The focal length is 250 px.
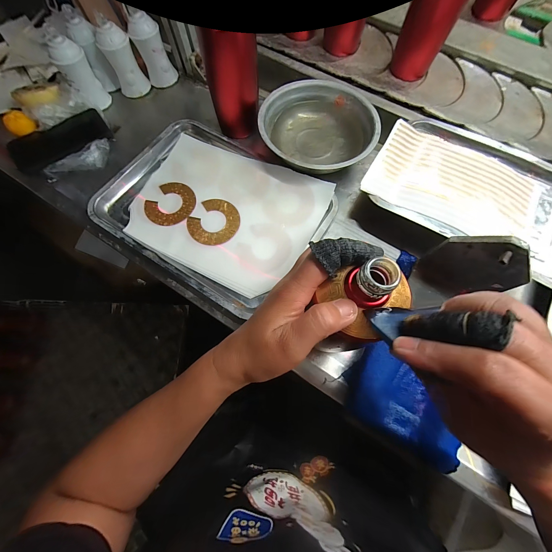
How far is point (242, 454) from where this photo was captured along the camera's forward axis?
0.33 meters

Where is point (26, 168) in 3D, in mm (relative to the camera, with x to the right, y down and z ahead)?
(-441, -190, 438)

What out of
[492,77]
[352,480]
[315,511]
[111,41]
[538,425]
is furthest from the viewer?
[492,77]

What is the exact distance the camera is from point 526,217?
0.37 m

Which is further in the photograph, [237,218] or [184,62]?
[184,62]

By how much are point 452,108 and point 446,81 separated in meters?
0.07

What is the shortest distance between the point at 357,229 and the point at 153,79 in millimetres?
538

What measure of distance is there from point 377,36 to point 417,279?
1.817 feet

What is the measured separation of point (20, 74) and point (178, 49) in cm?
35.6

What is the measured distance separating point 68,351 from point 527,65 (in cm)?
128.0

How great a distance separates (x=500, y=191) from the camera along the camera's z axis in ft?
1.26

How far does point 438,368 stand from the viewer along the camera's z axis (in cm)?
13.4

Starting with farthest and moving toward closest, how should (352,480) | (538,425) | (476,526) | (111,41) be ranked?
(476,526) > (111,41) > (352,480) > (538,425)

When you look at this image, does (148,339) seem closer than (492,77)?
No

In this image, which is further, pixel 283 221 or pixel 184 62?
pixel 184 62

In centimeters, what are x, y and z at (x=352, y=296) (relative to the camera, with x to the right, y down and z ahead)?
(5.7, 1.5, 18.5)

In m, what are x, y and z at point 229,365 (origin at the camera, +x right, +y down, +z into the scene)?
(-0.036, 0.069, 0.191)

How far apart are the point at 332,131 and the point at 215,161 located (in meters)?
0.23

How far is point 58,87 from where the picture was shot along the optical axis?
467 mm

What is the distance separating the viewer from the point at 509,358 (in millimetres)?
120

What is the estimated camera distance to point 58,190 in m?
0.42

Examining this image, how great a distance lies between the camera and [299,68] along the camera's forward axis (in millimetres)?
488

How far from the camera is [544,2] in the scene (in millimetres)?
590
